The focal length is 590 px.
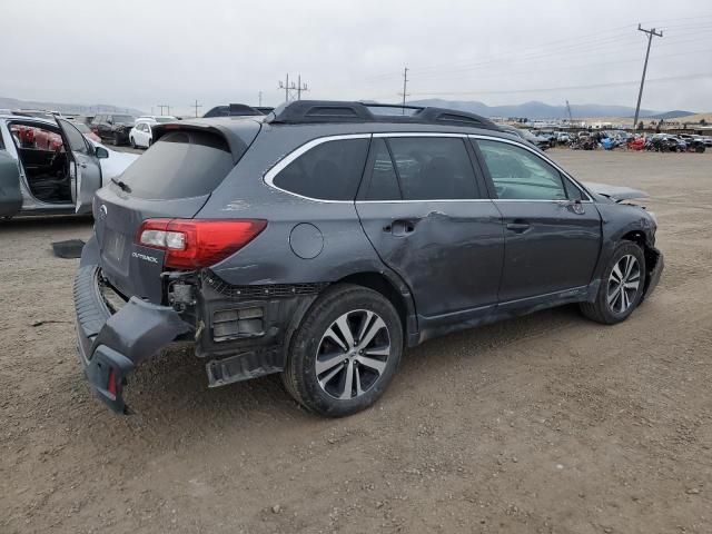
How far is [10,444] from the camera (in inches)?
120

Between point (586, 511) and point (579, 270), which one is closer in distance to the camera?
point (586, 511)

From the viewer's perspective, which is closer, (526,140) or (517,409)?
(517,409)

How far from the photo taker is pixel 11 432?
315 cm

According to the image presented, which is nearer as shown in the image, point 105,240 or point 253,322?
point 253,322

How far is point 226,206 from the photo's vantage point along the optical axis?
2.88m

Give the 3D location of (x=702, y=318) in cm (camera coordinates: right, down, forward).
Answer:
(300, 45, 511)

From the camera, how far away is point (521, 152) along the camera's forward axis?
166 inches

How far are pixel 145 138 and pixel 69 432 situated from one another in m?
26.6

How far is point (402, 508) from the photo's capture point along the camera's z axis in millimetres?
2625

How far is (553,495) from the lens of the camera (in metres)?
2.72

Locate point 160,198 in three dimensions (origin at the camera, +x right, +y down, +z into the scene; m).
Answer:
(-1.03, -0.36, 3.09)

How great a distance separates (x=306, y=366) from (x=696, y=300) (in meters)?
4.35

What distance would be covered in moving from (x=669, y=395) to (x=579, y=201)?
5.00ft

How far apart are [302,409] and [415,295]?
94 cm

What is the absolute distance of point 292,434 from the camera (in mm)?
3197

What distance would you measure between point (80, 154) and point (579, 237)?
23.0 feet

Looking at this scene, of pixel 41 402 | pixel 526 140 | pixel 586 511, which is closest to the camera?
pixel 586 511

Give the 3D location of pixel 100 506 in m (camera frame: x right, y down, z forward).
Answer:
(-1.13, 1.06, 2.60)

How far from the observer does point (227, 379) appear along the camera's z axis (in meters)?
2.94

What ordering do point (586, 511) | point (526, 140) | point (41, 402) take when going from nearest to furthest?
1. point (586, 511)
2. point (41, 402)
3. point (526, 140)

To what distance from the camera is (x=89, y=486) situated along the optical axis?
2729mm

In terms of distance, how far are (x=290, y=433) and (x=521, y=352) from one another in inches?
76.9
